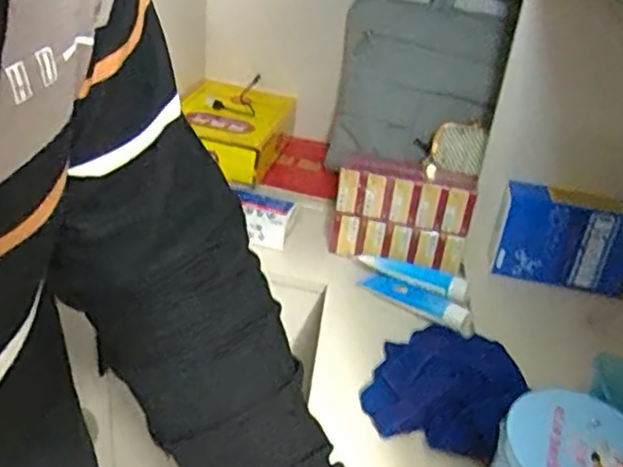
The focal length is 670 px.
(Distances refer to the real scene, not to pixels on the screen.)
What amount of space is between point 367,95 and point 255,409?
63.1 cm

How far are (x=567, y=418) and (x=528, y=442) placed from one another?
0.132 ft

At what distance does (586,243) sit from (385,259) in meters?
0.234

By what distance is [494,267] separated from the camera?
2.666 feet

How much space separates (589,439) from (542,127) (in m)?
0.444

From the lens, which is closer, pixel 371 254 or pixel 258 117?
pixel 371 254

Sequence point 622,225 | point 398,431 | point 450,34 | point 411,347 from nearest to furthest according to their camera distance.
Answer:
1. point 398,431
2. point 411,347
3. point 622,225
4. point 450,34

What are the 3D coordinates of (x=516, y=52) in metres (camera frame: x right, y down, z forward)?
(0.223, -0.198, 0.715)

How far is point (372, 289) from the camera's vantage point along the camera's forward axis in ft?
2.563

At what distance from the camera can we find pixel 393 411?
61.5cm

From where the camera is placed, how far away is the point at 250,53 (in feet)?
3.217

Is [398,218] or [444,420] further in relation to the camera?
[398,218]

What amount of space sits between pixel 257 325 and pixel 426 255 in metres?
0.461

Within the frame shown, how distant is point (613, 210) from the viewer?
752 millimetres

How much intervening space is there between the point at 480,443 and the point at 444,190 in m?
0.306

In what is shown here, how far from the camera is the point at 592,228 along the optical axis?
757 mm

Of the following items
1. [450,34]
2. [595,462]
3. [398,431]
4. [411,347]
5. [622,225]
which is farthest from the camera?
[450,34]

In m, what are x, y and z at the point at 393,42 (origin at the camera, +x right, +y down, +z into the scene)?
(0.111, -0.259, 0.893)

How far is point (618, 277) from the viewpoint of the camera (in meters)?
0.765

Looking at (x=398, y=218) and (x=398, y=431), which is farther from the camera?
(x=398, y=218)

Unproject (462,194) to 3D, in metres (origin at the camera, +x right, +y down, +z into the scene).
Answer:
(0.176, -0.046, 0.771)

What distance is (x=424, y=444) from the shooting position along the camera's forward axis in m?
0.584

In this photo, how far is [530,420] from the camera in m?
0.449
